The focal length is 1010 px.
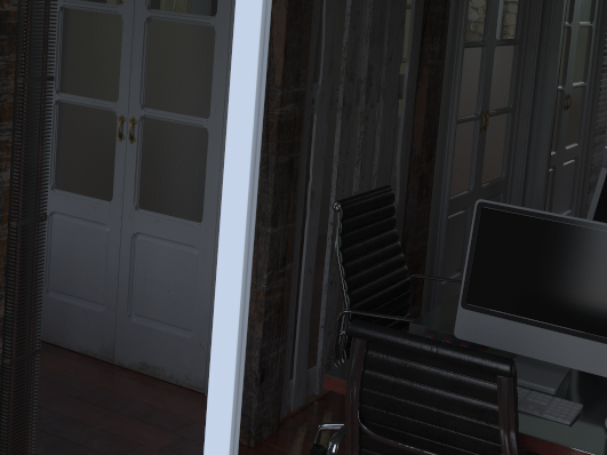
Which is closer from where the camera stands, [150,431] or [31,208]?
[31,208]

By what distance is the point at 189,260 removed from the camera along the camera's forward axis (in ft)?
14.7

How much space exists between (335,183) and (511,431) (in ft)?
6.88

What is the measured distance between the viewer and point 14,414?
3045mm

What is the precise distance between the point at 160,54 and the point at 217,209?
2.36ft

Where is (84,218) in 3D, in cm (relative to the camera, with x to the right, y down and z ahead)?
(-99, -5, 476)

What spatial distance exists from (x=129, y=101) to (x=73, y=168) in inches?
18.8

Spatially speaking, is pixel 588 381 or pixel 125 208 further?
pixel 125 208

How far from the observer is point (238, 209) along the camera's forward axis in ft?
1.79

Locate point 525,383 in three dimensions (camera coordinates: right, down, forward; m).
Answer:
(0.63, 0.44, 2.93)

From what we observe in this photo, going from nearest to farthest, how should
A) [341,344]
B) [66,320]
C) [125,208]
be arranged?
[341,344]
[125,208]
[66,320]

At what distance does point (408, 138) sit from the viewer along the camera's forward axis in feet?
15.9

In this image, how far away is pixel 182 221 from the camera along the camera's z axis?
4458 mm

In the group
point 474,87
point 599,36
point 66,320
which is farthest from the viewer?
point 599,36

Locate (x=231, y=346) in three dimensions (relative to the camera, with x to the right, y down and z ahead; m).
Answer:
(-0.04, 0.06, 0.56)

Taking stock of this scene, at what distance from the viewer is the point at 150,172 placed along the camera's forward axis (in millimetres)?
4514

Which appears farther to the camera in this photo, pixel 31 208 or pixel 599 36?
pixel 599 36

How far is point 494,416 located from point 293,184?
1739 millimetres

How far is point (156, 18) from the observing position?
172 inches

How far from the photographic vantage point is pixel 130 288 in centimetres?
468

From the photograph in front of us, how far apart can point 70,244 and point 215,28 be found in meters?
1.31

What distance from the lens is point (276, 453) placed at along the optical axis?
4.06 meters

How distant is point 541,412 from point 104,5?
108 inches
